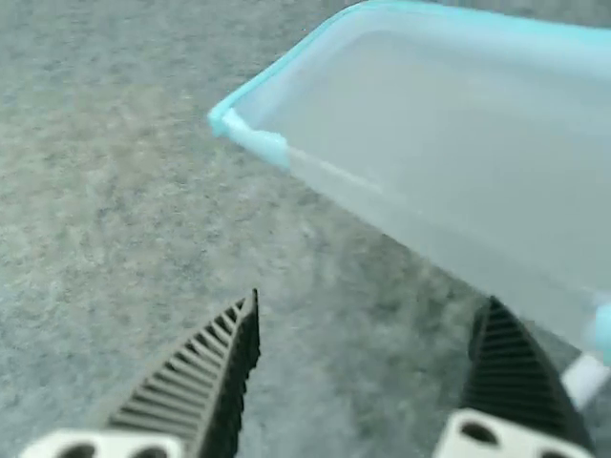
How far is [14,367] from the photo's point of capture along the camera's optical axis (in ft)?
0.753

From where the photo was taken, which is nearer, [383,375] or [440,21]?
[383,375]

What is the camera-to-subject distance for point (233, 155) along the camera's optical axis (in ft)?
0.840

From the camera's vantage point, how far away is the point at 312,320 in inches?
8.26

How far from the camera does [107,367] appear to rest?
8.64 inches

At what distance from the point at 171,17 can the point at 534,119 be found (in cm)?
25.3

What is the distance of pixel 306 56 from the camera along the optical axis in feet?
0.818

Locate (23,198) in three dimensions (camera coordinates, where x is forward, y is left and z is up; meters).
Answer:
(0.273, 0.177, 0.020)

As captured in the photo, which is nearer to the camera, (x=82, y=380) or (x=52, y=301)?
(x=82, y=380)

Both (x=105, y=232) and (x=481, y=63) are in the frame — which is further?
(x=105, y=232)

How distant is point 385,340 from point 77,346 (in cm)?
15.9

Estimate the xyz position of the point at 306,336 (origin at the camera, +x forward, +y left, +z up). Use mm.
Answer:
(207, -1, -51)

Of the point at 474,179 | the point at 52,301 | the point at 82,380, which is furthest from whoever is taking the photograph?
the point at 52,301

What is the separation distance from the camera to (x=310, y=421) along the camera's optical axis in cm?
19.3

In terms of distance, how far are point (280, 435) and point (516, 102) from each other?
187 millimetres

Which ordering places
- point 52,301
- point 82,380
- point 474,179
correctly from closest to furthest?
point 474,179 < point 82,380 < point 52,301

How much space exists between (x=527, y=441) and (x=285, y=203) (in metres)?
0.180

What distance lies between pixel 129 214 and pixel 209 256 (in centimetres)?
6.0

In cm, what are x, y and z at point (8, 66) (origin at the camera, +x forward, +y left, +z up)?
(32.6, 22.5, 12.5)

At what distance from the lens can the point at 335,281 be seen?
0.215 metres

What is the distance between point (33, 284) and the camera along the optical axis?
24.7 cm

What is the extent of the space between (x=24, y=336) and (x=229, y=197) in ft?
0.441

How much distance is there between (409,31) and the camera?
241 millimetres
